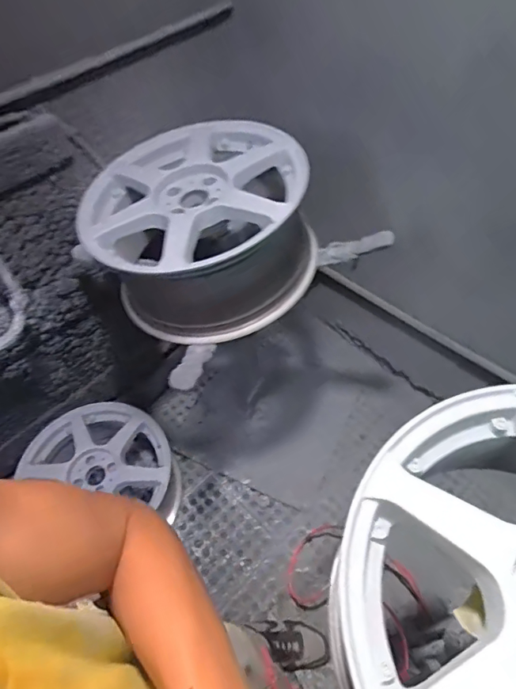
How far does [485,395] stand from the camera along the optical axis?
0.504 metres

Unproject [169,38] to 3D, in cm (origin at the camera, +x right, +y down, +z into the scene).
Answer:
(-22.4, -77.5, 114.9)

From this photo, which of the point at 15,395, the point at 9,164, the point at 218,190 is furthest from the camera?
the point at 15,395

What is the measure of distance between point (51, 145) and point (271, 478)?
3.789 feet

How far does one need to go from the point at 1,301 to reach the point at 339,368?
1.185 metres

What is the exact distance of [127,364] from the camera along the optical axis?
1570 mm

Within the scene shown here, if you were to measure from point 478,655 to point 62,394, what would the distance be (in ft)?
4.499

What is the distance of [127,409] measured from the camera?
144.2cm

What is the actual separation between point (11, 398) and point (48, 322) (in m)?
0.272

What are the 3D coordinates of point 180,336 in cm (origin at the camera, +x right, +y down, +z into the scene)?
(-15.3, -1.6, 89.8)

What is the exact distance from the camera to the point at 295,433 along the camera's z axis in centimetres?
165.0

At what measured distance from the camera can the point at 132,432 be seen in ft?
4.676

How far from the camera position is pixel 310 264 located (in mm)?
916

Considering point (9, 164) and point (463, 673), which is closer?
point (463, 673)

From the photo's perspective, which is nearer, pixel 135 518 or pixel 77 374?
pixel 135 518

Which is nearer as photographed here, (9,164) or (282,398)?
(9,164)

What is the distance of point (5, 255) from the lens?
1042 mm

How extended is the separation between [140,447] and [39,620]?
4.630 ft

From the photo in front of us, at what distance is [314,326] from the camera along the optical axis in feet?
5.889

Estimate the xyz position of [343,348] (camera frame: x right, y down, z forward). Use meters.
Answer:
(0.337, 0.014, 1.780)

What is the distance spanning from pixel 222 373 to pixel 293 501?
568 millimetres

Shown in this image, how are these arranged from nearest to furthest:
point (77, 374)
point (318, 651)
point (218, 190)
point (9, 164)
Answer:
point (218, 190)
point (9, 164)
point (318, 651)
point (77, 374)

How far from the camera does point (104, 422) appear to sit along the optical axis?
1451 mm
